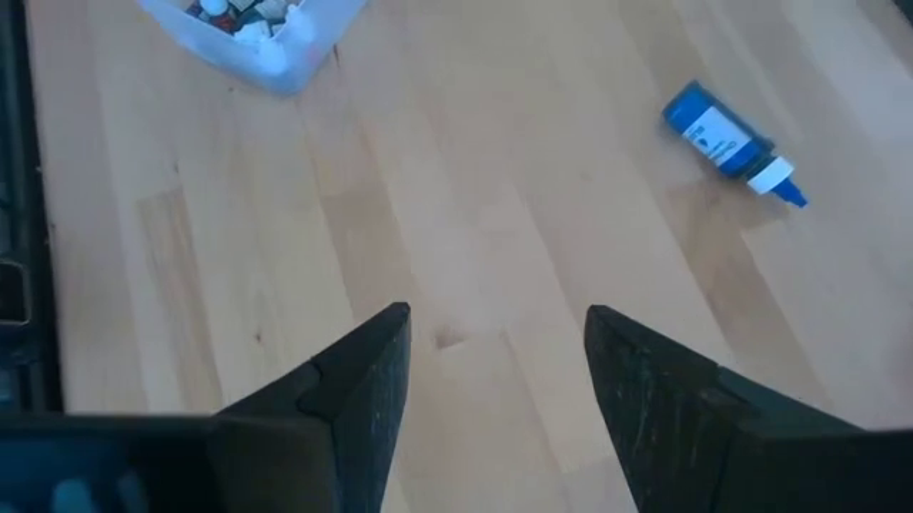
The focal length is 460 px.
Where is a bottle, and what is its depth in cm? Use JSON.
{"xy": [699, 116], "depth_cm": 33.2}
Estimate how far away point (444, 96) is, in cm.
36.6
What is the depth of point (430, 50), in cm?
37.9
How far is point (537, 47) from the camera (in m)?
0.382
